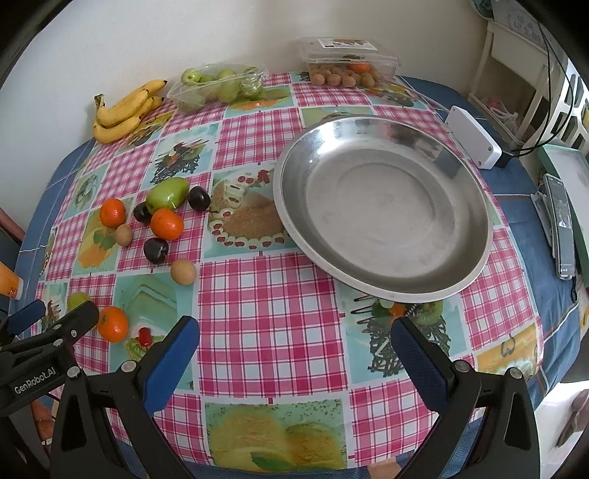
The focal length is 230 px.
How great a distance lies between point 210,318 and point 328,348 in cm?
10.4

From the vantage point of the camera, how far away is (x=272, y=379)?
0.526 feet

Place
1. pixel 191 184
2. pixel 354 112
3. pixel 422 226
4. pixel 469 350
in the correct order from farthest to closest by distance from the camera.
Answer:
1. pixel 354 112
2. pixel 191 184
3. pixel 422 226
4. pixel 469 350

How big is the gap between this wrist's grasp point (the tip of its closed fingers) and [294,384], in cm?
7.2

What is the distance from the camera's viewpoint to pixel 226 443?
5.27 inches

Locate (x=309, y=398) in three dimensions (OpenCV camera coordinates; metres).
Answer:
(0.013, 0.113, 0.151)

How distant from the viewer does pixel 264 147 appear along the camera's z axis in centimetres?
27.3

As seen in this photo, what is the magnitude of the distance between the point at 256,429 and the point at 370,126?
34.8cm

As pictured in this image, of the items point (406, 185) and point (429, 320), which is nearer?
point (429, 320)

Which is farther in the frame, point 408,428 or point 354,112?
point 354,112

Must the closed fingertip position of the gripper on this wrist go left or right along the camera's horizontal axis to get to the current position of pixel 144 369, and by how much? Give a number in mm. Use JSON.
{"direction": "left", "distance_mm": 55}

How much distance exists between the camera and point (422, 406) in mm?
134

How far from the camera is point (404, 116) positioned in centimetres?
29.2

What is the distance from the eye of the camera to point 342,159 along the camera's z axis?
0.823 ft

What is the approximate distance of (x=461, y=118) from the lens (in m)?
0.243

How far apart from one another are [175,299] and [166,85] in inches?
20.32

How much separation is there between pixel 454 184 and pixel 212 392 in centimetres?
33.8

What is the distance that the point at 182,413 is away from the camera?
146mm

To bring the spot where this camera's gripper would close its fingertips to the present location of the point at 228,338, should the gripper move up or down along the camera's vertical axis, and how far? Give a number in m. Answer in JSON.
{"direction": "down", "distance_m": 0.035}

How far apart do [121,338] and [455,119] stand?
1.803ft

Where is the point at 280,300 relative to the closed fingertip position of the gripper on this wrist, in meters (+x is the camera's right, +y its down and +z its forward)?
(-0.012, 0.003, 0.059)

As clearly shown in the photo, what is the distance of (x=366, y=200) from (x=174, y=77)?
52.6 centimetres

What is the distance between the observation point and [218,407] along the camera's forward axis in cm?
15.0

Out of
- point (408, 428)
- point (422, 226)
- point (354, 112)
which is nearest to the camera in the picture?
point (408, 428)

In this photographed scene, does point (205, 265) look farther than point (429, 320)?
Yes

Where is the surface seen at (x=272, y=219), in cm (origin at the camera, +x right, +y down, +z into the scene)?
(-2.1, -3.4, 22.4)

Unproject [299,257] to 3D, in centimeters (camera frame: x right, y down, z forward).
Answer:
(0.5, 0.3, 20.5)
